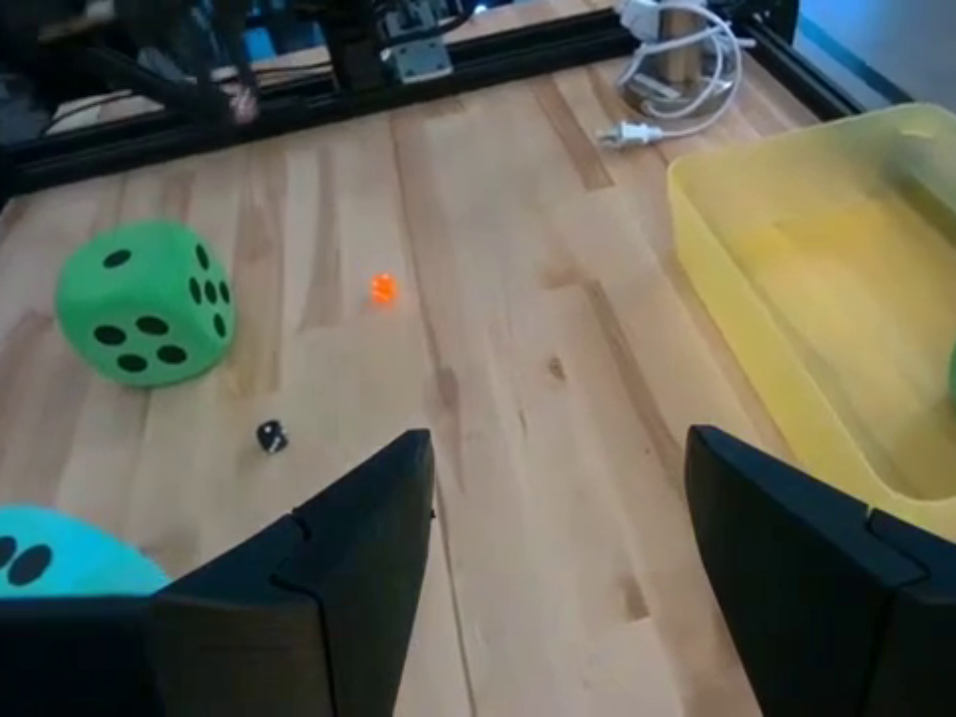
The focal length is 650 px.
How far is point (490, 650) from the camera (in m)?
0.29
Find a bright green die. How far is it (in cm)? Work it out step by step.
Position in the image: (146, 311)
Edges: (128, 225), (160, 383)
Apparent span = sqrt((160 - 128)^2 + (383 - 225)^2) = 161 px
True span ≈ 10.1 cm
Depth = focal length * true span / apparent span = 650 * 10.1 / 161 = 40.8 cm
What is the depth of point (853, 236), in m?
0.44
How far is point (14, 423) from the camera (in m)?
0.42
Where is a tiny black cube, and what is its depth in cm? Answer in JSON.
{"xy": [269, 435], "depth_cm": 37.6}
